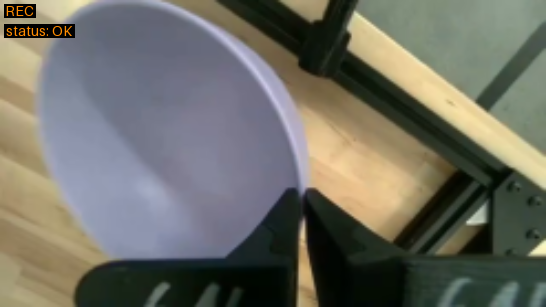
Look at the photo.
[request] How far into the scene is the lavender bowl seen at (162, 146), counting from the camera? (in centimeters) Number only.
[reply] 14.2
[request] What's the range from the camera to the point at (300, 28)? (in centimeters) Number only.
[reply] 17.1
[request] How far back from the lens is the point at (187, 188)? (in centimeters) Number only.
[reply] 14.9
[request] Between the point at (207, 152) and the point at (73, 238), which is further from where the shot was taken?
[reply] point at (73, 238)
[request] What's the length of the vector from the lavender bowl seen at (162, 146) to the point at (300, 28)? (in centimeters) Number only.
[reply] 10.8
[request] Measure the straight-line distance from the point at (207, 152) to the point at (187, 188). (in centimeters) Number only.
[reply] 2.5
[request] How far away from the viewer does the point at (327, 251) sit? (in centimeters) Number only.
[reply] 7.1
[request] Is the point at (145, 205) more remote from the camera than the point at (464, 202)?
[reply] Nope.
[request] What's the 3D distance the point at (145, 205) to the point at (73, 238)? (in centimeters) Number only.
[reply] 14.9
